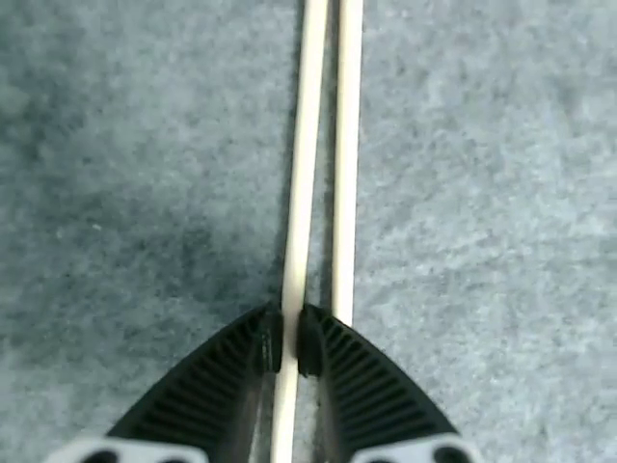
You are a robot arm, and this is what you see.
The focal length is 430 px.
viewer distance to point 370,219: 118 mm
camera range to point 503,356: 126 mm
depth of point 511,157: 120 mm
